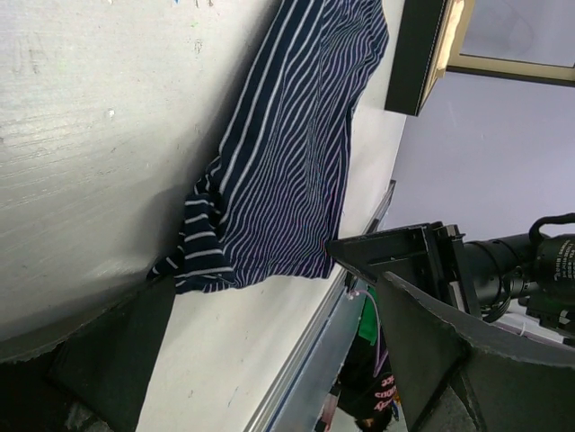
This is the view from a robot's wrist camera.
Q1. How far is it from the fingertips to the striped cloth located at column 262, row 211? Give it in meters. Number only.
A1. 0.057

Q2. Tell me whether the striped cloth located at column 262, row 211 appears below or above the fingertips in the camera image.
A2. above

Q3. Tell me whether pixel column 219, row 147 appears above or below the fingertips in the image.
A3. above

